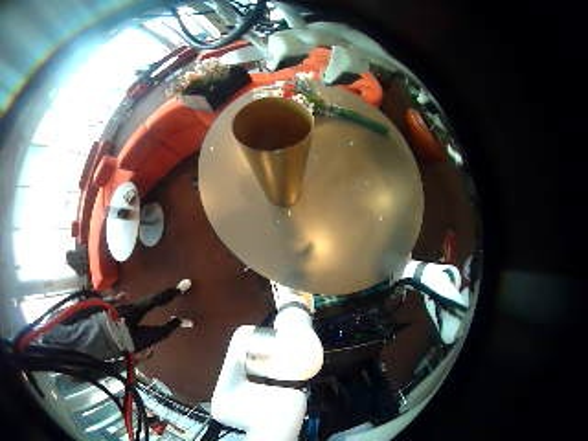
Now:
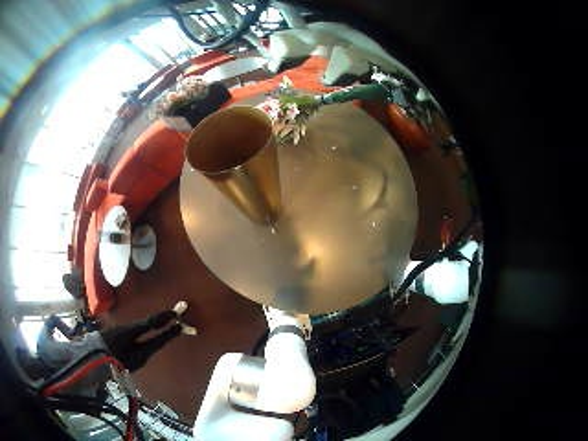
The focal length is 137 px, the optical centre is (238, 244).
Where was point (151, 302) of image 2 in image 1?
[155, 279]
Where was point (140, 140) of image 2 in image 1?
[154, 117]
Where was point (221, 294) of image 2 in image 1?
[225, 275]
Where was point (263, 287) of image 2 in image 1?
[274, 265]
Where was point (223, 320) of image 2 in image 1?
[224, 300]
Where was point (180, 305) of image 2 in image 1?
[184, 283]
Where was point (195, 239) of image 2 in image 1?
[212, 214]
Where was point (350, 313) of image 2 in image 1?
[349, 300]
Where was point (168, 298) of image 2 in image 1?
[171, 278]
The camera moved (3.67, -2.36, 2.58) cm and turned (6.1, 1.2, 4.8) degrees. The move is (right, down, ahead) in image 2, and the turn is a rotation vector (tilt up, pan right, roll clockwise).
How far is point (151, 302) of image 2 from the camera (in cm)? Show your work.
In image 1: (155, 279)
Lens distortion: too large to triangulate
Depth ≈ 152.1 cm
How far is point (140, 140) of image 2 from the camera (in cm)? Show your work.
In image 1: (154, 117)
Lens distortion: too large to triangulate
Depth ≈ 90.0 cm
